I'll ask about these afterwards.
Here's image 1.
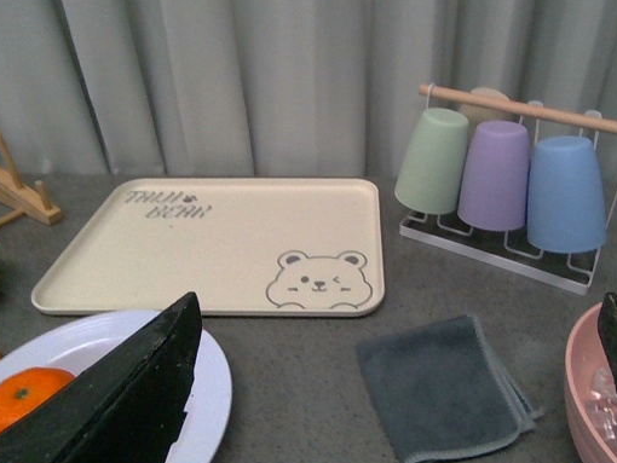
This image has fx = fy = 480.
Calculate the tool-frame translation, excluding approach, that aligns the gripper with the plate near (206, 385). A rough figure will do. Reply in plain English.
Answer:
Lining the jaws up with the plate near (206, 385) requires a translation of 128 mm left and 263 mm down.
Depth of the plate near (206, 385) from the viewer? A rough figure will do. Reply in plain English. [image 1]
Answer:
In camera coordinates, the plate near (206, 385) has a depth of 395 mm.
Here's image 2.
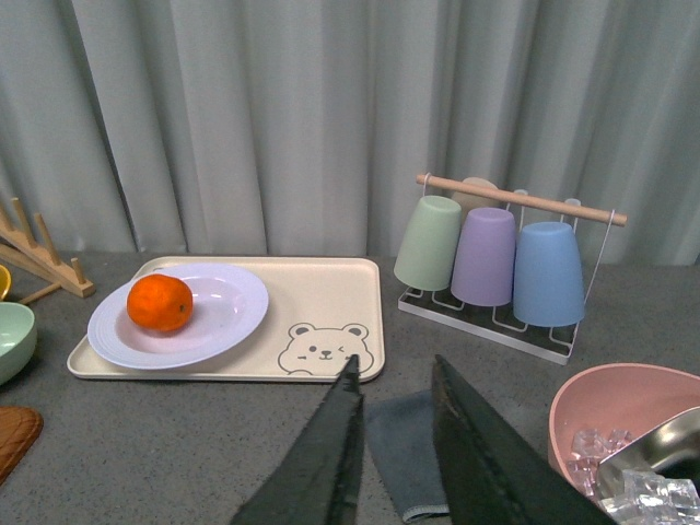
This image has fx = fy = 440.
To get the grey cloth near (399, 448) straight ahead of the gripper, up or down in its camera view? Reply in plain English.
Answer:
The gripper, to aim squarely at the grey cloth near (399, 448), must move in the image down.
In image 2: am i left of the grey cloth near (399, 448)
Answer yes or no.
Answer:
Yes
